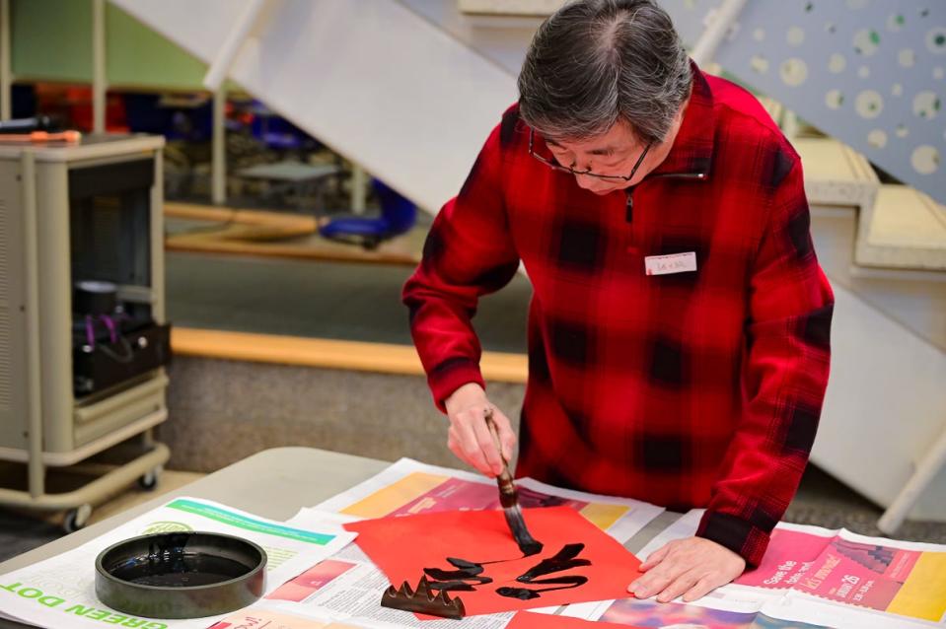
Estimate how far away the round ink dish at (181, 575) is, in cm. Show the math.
Edge pixels: (94, 575), (266, 575)
Physical size ≈ 16.5 cm
Size in the image = 266 - 94 = 172 px
Focal length ≈ 1170 px
Depth = focal length * physical size / size in the image = 1170 * 16.5 / 172 = 112.2 cm
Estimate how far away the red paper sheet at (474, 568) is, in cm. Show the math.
Edge pixels: (345, 525), (638, 573)
Physical size ≈ 32.2 cm
Size in the image = sqrt((638 - 345)^2 + (573 - 525)^2) = 297 px
Depth = focal length * physical size / size in the image = 1170 * 32.2 / 297 = 126.8 cm
